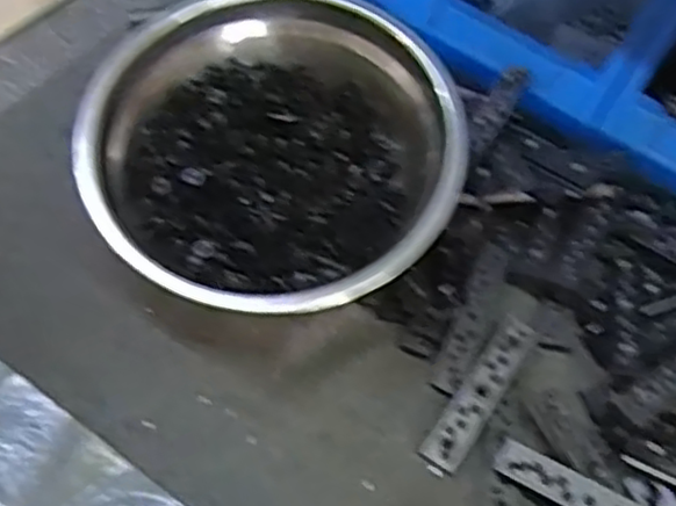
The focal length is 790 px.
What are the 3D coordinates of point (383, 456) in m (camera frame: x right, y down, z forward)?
(0.023, 0.100, 0.385)

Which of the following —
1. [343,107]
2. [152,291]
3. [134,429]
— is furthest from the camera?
[343,107]

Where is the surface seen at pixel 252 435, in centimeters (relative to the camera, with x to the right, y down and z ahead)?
(-4.1, 8.9, 38.1)

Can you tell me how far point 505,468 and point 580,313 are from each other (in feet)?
0.337

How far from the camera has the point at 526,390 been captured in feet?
1.321

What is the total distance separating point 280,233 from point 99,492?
0.527 ft

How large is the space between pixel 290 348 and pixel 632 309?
0.186m

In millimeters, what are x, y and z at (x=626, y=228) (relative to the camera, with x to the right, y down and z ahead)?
(169, -15, 459)

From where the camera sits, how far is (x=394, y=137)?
1.535 feet

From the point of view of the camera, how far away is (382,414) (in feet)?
1.305

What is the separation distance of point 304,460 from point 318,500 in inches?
0.80

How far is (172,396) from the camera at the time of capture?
39.0 centimetres

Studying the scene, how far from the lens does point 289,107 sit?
0.461m

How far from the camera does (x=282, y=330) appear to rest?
0.418 metres

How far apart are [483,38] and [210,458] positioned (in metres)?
0.303

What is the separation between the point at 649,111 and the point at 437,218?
164mm

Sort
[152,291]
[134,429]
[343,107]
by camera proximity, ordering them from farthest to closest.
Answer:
[343,107], [152,291], [134,429]

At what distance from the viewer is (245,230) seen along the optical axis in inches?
17.10

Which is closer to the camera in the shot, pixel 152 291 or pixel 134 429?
pixel 134 429

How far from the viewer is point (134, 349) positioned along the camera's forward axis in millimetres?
406

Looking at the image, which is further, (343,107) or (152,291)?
(343,107)

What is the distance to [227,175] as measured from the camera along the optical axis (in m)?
0.447

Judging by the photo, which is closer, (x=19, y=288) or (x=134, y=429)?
(x=134, y=429)
